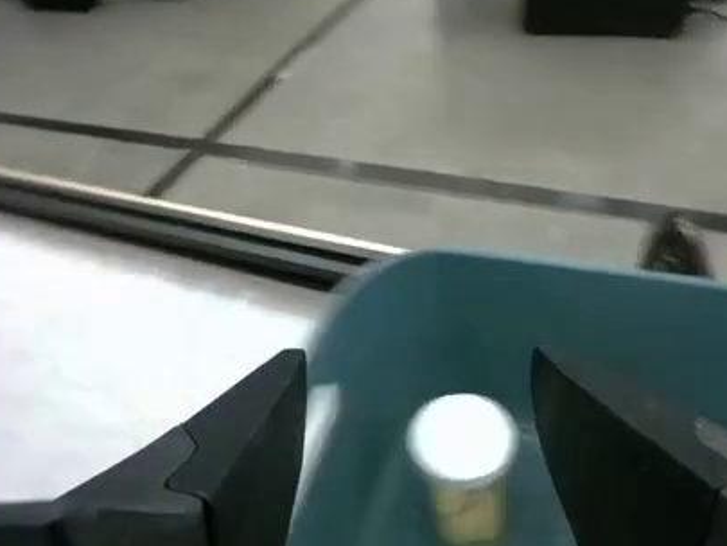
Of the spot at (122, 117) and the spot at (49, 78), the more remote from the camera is the spot at (49, 78).
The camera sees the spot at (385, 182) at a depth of 1.78 m.
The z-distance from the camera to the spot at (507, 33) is 2.38 m.
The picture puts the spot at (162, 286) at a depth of 0.32 m.
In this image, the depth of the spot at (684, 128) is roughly 1.77 m.
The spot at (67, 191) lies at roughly 0.38 m from the camera.
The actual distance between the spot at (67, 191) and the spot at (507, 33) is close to 2.34 m.
